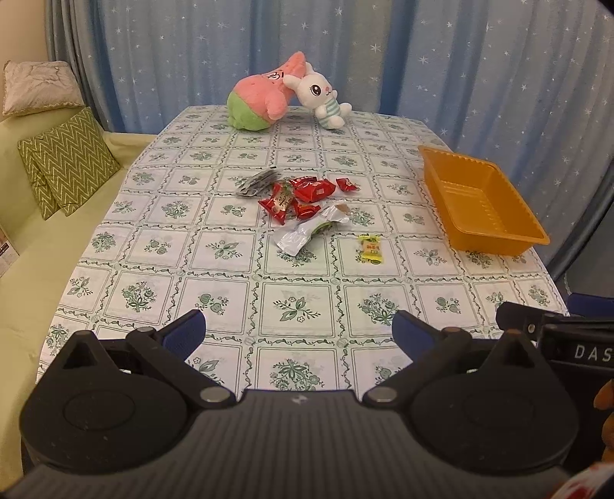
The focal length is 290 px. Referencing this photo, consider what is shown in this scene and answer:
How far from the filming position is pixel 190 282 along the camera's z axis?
342 mm

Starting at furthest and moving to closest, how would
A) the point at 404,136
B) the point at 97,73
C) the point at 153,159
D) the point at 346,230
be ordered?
the point at 97,73
the point at 404,136
the point at 153,159
the point at 346,230

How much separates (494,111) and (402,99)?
0.352 metres

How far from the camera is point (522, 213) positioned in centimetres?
42.3

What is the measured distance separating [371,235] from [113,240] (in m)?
0.402

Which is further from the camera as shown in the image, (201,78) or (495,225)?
(201,78)

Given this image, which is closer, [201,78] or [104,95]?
[201,78]

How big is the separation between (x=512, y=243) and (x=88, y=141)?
4.784 ft

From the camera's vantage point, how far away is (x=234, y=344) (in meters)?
0.290

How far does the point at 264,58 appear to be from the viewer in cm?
90.3

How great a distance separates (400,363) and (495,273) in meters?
0.243

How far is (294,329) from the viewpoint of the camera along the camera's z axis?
30.9 centimetres

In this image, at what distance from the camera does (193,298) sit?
1.070 feet

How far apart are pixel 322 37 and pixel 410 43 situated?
294 millimetres

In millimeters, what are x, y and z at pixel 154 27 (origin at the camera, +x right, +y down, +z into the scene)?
(-588, -871, 804)

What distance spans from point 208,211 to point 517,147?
3.415 feet

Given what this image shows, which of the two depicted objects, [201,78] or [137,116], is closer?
[201,78]

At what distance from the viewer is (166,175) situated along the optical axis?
50.7cm

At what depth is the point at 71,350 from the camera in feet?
0.220

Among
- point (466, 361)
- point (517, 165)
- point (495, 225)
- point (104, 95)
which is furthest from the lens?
point (104, 95)

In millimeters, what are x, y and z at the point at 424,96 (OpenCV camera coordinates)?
(431, -503, 828)

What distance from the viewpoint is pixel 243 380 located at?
262 millimetres

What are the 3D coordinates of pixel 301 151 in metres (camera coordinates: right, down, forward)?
(0.003, -0.197, 0.598)
